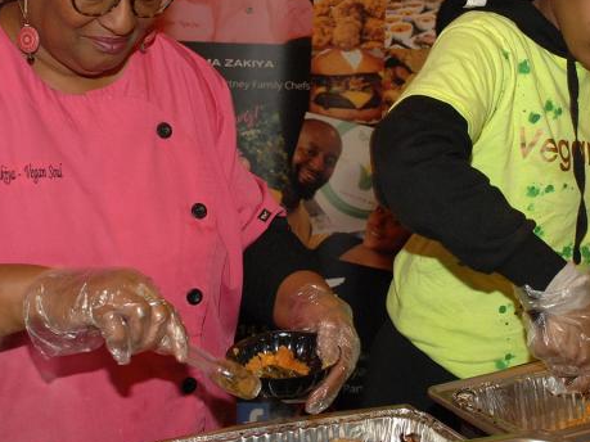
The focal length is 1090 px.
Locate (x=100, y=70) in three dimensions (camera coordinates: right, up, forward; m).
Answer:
(-0.29, 0.22, 1.61)

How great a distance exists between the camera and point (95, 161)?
1617 mm

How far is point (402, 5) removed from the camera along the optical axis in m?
3.25

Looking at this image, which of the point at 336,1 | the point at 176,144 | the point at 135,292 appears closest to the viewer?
the point at 135,292

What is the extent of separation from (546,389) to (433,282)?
0.83ft

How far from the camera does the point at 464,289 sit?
71.4 inches

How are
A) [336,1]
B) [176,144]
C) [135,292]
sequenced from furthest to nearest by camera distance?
[336,1]
[176,144]
[135,292]

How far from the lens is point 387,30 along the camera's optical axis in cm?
324

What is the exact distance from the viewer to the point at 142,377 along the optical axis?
1667 millimetres

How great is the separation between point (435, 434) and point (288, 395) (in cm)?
21

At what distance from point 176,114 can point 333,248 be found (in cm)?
159

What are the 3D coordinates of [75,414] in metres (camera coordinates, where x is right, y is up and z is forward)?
(-0.32, -0.28, 1.60)

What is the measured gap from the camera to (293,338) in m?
1.58

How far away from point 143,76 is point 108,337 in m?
0.51

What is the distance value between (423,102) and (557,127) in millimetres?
311

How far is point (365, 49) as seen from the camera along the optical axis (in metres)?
3.21

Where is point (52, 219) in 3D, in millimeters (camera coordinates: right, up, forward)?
(-348, 3, 1576)

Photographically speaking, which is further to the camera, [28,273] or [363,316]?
[363,316]

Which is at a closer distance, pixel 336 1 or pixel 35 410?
pixel 35 410

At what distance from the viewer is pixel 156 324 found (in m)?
1.35

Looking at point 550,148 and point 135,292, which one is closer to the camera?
point 135,292

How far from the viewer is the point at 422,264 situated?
6.08ft

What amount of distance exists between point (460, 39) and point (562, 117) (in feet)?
0.74
